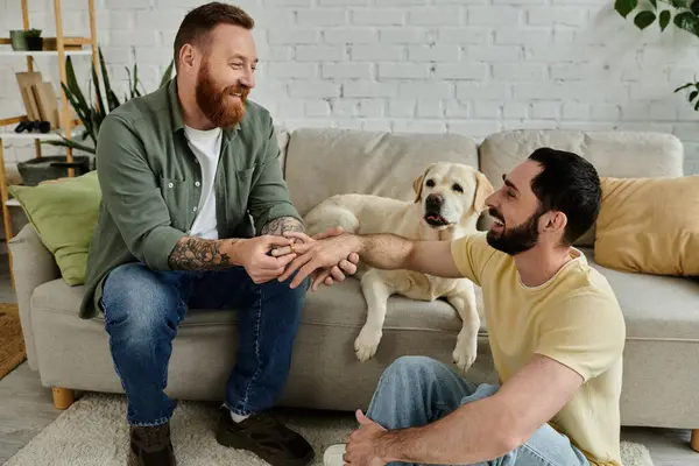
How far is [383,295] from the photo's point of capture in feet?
6.75

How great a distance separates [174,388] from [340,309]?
0.61 metres

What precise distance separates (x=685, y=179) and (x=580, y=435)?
134cm

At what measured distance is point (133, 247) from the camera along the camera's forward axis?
1823 mm

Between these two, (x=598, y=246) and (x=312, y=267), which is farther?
(x=598, y=246)

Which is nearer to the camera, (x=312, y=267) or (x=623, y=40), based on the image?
(x=312, y=267)

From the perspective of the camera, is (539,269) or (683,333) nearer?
(539,269)

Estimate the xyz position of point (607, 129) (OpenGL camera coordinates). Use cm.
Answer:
(118, 47, -309)

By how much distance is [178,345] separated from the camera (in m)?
2.13

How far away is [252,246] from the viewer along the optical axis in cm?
171

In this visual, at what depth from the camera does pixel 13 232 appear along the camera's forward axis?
3.60 m

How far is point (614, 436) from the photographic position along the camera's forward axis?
139 centimetres

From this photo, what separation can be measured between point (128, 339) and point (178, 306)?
203mm

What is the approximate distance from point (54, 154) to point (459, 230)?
2.44 metres

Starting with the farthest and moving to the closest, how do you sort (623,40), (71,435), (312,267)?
(623,40) > (71,435) > (312,267)

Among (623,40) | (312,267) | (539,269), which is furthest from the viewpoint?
(623,40)

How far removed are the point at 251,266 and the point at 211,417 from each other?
2.48ft

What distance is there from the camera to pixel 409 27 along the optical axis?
3080 millimetres

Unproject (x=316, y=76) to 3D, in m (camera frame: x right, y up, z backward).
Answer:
(-0.16, 0.74, -3.20)

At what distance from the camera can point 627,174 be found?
2537mm

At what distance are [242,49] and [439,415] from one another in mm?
1103

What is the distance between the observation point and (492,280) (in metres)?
1.56

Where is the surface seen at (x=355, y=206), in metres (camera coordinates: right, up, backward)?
(0.02, 0.10, -2.47)
